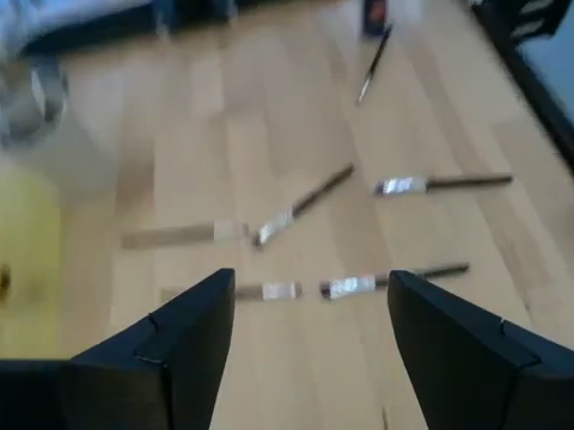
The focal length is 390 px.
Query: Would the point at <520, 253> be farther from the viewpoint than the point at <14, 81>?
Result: no
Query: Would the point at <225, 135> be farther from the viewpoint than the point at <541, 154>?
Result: yes
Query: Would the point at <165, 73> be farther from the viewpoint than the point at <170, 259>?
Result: yes
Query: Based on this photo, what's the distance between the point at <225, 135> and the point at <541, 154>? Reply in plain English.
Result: Close to 33.9 centimeters.
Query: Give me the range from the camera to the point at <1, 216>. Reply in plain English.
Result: Approximately 45.4 centimeters.
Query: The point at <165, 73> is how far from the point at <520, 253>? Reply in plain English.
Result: Roughly 48.3 centimeters in a straight line.
